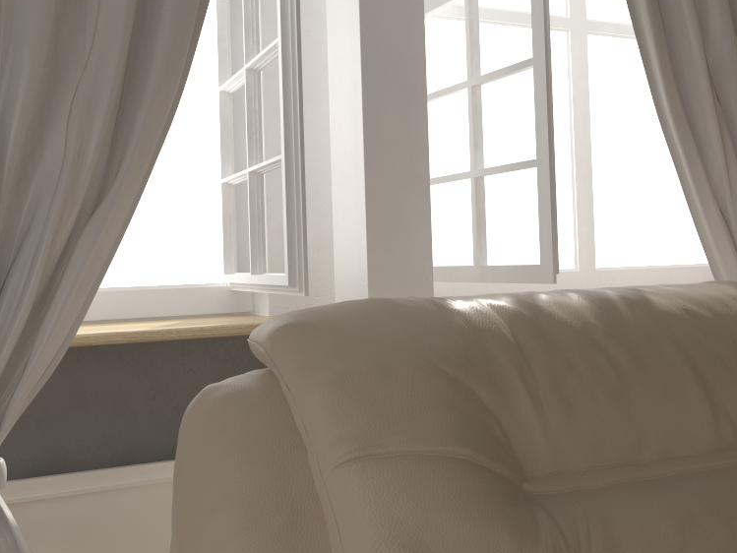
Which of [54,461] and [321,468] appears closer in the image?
[321,468]

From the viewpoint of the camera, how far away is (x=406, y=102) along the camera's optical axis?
7.67 feet

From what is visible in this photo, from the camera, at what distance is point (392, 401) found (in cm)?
106

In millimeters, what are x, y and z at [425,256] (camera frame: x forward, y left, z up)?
(2365, -153, 55)

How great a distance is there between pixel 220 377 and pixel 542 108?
3.78ft

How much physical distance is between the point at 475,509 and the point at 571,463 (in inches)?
8.2

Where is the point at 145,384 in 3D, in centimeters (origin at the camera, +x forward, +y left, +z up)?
(237, 61, -29)

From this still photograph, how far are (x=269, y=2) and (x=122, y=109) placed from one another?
3.28 feet

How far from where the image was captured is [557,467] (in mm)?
1144

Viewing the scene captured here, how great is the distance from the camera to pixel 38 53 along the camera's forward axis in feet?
5.07

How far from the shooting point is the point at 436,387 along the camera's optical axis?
1.09 metres

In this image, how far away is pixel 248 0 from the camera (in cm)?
226

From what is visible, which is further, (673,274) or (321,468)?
(673,274)

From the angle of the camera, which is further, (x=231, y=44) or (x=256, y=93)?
(x=231, y=44)

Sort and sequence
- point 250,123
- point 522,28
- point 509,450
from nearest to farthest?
1. point 509,450
2. point 250,123
3. point 522,28

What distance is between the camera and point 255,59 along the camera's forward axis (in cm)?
217

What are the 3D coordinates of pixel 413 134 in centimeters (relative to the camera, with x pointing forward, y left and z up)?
(235, -12, 38)

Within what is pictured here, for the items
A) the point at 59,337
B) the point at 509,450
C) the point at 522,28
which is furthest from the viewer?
the point at 522,28

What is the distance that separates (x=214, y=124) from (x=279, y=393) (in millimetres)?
1567

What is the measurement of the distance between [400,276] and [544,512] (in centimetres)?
129

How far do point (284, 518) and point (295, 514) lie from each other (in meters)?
0.01

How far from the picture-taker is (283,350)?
3.86ft

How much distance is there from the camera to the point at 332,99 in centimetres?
243
